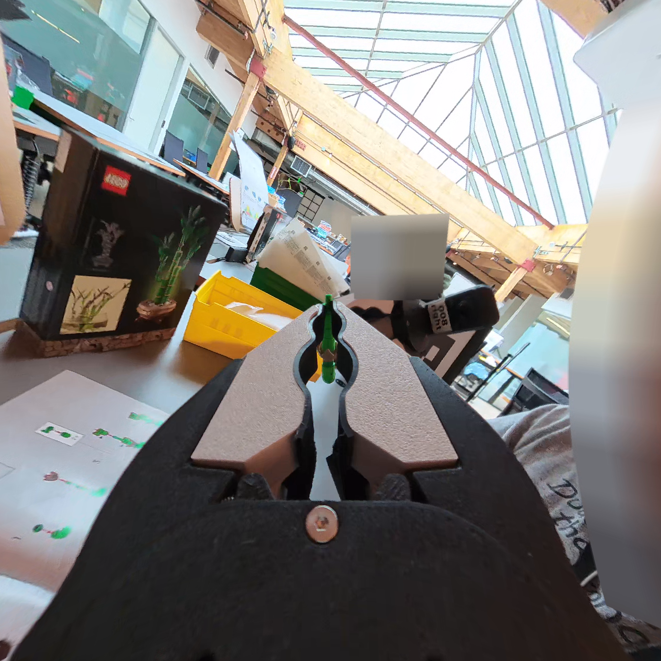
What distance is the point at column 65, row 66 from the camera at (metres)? It's about 3.691 m away.
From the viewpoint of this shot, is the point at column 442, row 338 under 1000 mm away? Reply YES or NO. YES
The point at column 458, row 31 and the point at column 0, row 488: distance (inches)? They're about 301.5 in apart.
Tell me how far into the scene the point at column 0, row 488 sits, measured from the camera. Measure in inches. About 8.7 in from the camera.
